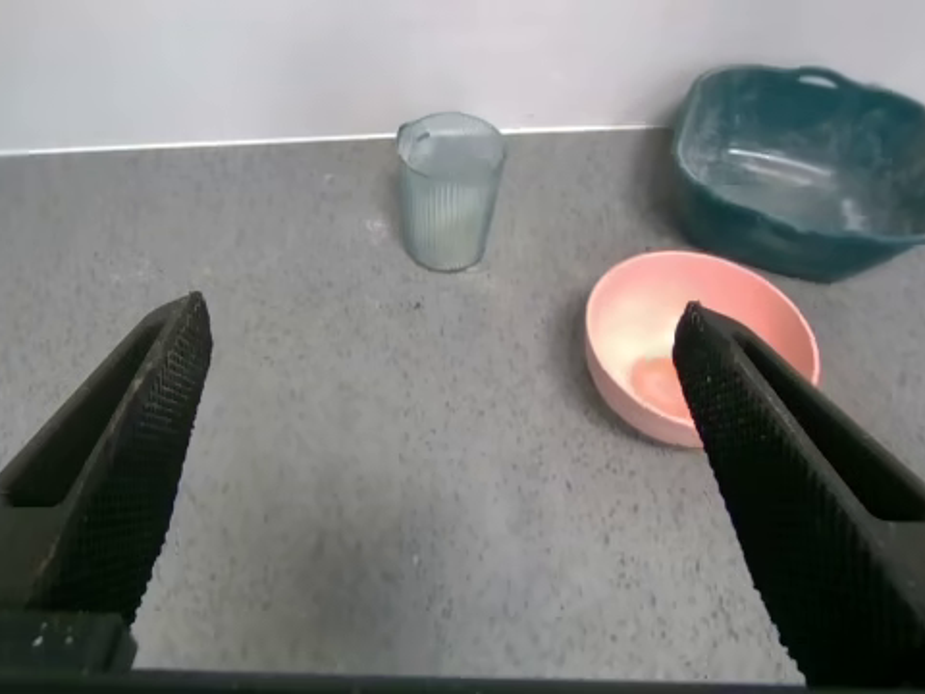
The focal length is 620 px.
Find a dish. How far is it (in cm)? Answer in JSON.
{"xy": [920, 184], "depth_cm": 50.8}
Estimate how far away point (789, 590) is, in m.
0.085
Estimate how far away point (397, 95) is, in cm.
63.0
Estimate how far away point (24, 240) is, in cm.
59.1
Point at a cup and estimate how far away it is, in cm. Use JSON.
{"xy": [449, 189], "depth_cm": 46.5}
